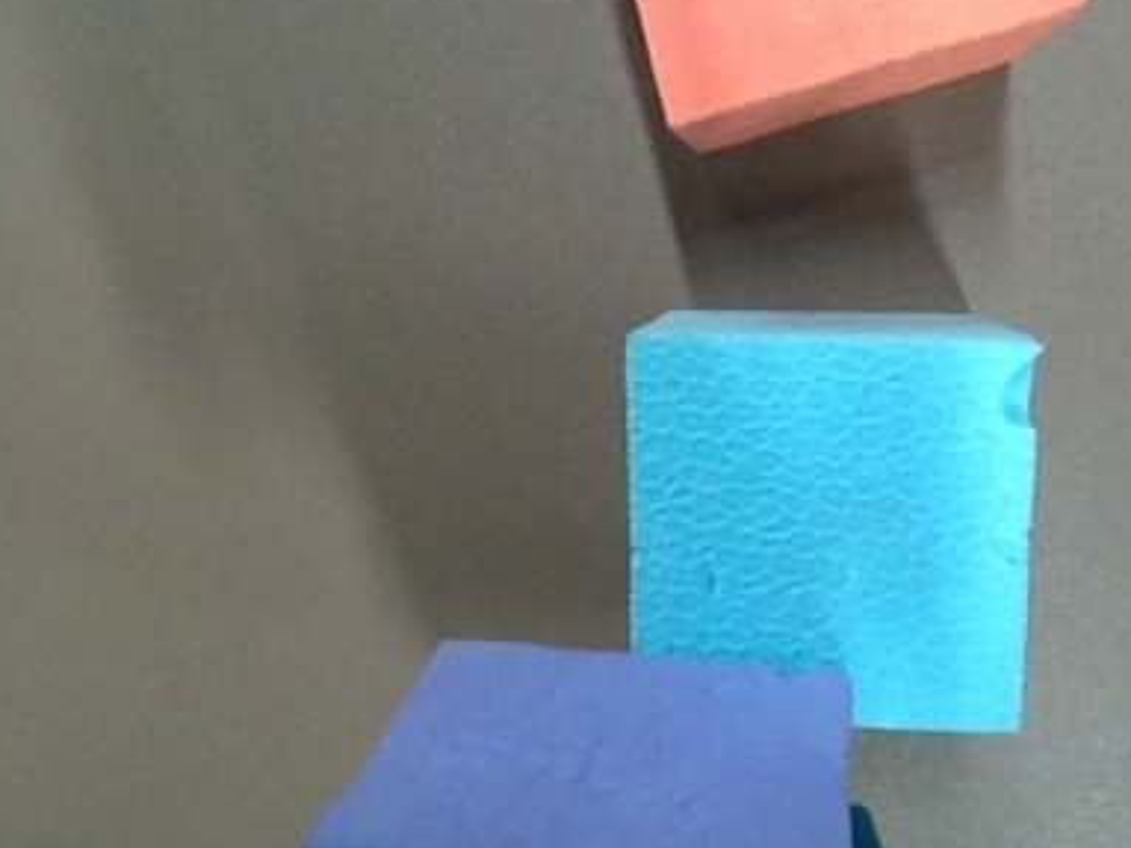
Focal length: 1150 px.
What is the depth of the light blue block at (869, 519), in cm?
16.6
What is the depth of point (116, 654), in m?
0.25
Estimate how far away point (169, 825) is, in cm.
25.6
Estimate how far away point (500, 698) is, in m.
0.15
